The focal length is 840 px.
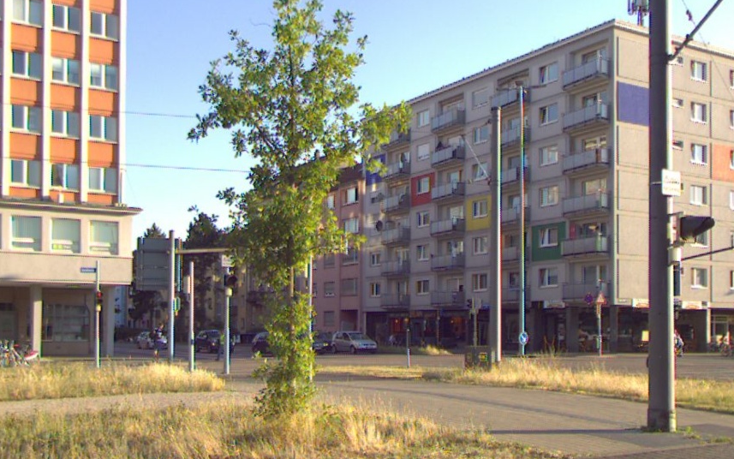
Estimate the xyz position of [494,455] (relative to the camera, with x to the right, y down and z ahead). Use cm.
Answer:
(139, 236, 909)

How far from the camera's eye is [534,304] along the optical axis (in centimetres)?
6209

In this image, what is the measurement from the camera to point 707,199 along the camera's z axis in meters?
61.6

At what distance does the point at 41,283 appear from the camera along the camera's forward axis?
167ft

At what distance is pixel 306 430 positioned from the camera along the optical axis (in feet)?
31.9

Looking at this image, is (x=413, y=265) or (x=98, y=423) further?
(x=413, y=265)

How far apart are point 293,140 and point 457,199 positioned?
199 ft

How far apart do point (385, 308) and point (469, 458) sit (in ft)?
225

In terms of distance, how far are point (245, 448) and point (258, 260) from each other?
2288 mm

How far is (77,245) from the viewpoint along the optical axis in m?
45.6

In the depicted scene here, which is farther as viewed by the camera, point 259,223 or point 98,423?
point 98,423

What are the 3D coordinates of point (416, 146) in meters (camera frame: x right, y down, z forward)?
(4.22, -6.92, 74.72)

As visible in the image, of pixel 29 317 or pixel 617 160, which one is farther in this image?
pixel 617 160

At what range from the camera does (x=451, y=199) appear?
2789 inches

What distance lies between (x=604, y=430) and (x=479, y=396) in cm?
380

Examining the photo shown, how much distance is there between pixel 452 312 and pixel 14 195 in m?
43.4

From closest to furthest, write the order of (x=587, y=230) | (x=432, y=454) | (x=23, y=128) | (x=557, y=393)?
(x=432, y=454) → (x=557, y=393) → (x=23, y=128) → (x=587, y=230)

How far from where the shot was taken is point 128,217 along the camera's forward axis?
1862 inches

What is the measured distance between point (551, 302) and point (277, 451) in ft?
186

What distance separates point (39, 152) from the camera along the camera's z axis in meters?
45.3

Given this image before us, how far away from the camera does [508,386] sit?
16803 mm

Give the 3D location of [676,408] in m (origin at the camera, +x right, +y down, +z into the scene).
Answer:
(5.02, 2.81, 13.81)

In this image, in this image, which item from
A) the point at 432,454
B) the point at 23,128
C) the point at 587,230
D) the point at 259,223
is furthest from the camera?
the point at 587,230
